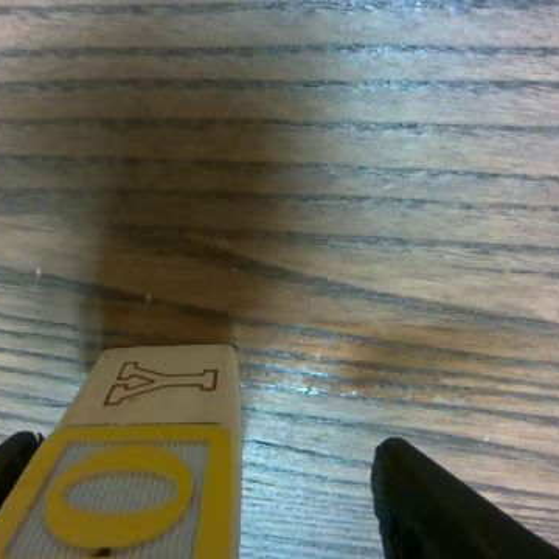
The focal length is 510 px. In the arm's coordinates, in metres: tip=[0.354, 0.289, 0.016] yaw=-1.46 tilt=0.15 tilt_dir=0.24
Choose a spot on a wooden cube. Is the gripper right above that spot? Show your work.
Wooden cube: pixel (146, 475)
Where the gripper would land: (225, 404)
Error right in the picture ~ -0.011 m
Error up in the picture ~ 0.013 m, after correcting for the viewing angle (in raw pixels, the point is below the landing spot)
Picture right, in the arm's axes = (cos(yaw), sin(yaw)) = (cos(-1.46), sin(-1.46)) = (0.111, -0.994)
Picture up, in the arm's axes = (-sin(yaw), cos(yaw)) = (0.994, 0.111)
Move = error right * picture right + error up * picture up = -0.011 * (0.111, -0.994) + 0.013 * (0.994, 0.111) = (0.012, 0.012) m
Goal = tip + move = (0.354, 0.289) + (0.012, 0.012) = (0.366, 0.301) m
Distance to move = sqrt(0.012**2 + 0.012**2) = 0.017 m
Lined up (within 0.02 m)? 0.017 < 0.02, so yes
